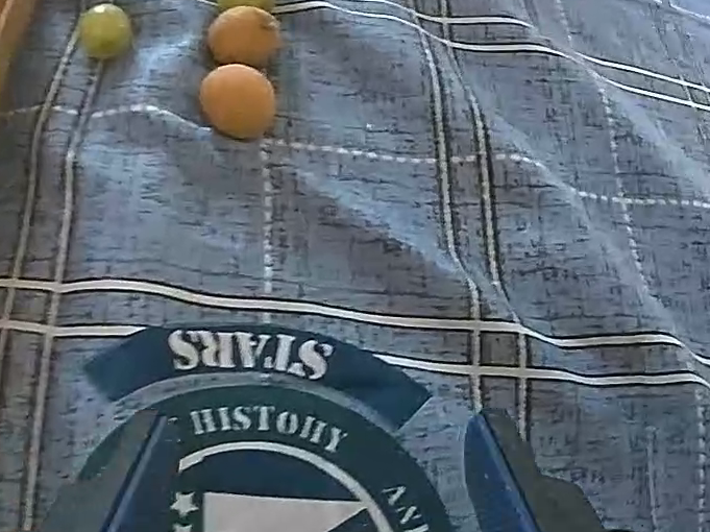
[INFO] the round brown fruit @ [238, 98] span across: 3cm
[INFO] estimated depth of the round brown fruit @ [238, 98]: 22cm
